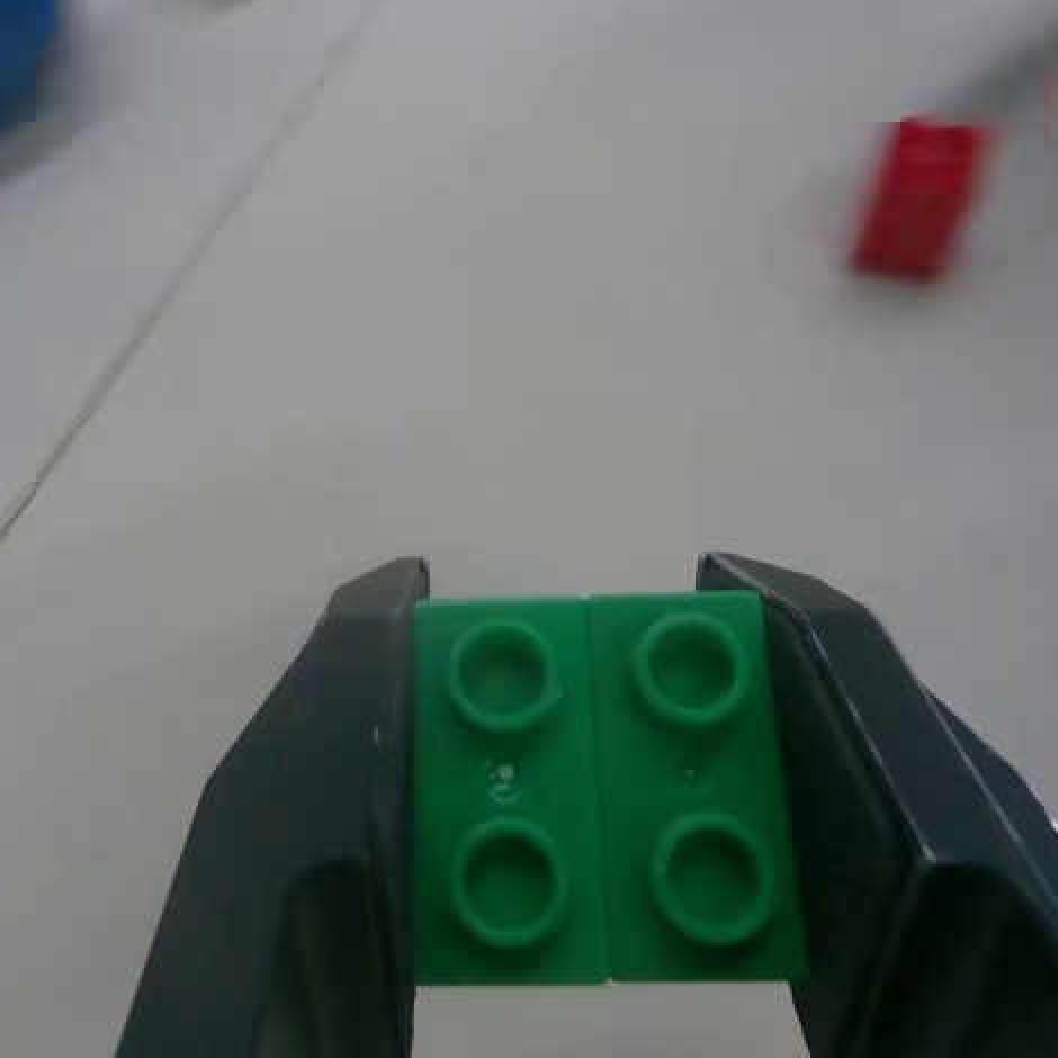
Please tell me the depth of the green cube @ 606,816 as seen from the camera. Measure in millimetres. Approximately 73 millimetres.
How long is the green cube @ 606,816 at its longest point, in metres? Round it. I'd put the green cube @ 606,816 at 0.03 metres.
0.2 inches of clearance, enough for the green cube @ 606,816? No
